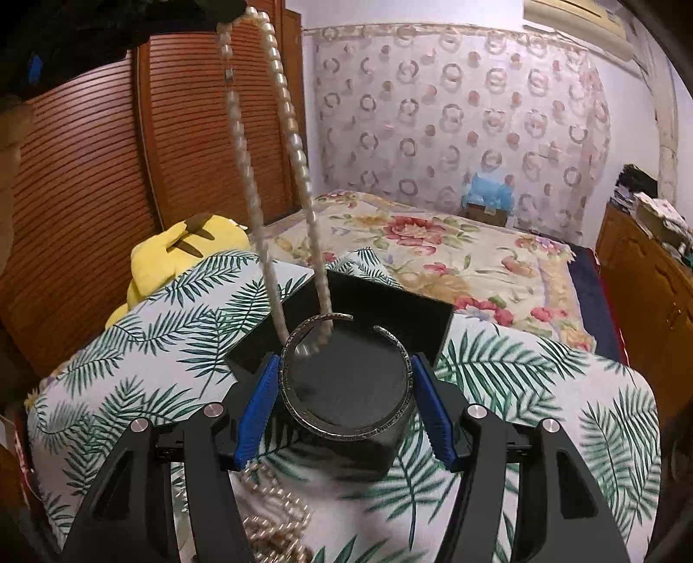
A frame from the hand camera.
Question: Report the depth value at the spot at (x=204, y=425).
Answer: Maybe 6.5 centimeters.

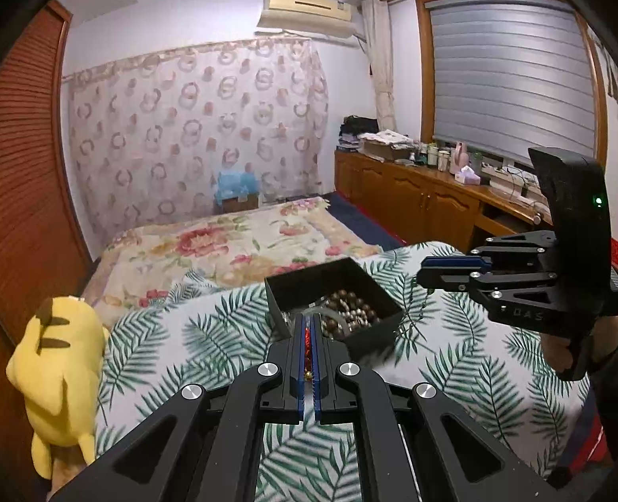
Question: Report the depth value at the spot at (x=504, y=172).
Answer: Maybe 119.1 centimeters.

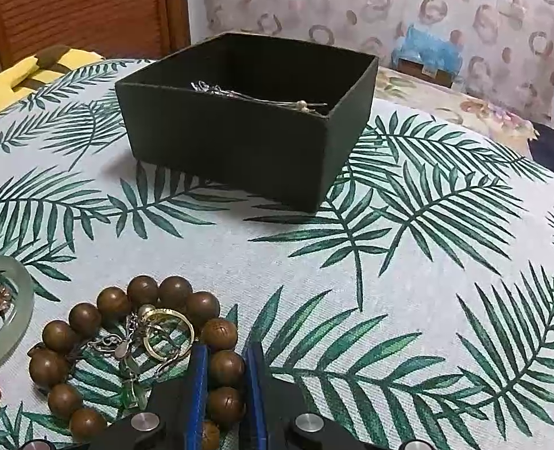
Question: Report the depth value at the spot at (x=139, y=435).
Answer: Maybe 6.4 centimeters.

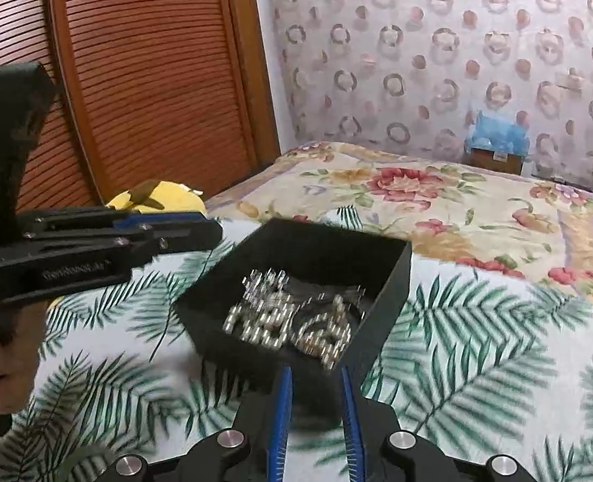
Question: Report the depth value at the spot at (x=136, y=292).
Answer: Maybe 33.7 centimeters.

